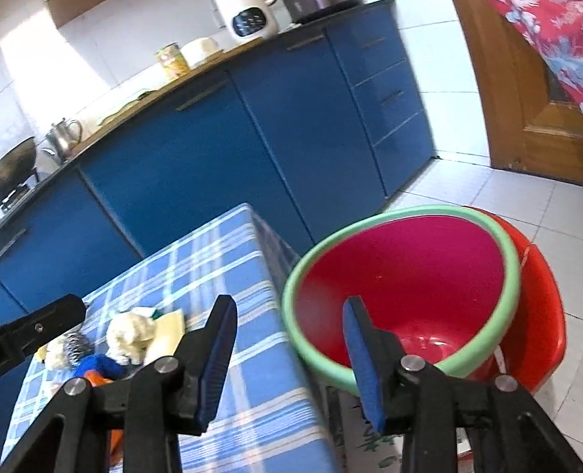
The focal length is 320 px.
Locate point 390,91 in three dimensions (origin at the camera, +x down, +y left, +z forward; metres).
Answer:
(-0.568, -0.390, 1.117)

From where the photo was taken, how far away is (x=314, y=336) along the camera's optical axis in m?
0.349

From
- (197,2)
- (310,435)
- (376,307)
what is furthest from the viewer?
(197,2)

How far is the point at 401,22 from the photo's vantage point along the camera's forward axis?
1022mm

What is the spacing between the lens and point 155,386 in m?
0.069

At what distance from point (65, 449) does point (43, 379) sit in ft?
1.852

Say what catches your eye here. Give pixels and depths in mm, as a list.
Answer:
- blue checked cloth (263, 403): 240 mm
- red stool (538, 294): 266 mm

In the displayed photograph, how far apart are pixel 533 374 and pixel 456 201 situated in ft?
3.333

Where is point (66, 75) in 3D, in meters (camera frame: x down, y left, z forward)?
(-0.615, 0.881, 0.888)

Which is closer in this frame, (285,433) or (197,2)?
(285,433)

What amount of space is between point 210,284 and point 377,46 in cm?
108.7

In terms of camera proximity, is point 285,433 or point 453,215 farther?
point 453,215

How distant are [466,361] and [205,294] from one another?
12.23 inches

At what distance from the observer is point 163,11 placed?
1.005 metres

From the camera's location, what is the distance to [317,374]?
264 millimetres

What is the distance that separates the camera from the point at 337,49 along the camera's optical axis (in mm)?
933

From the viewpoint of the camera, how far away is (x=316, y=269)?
389 mm

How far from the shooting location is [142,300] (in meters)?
0.449
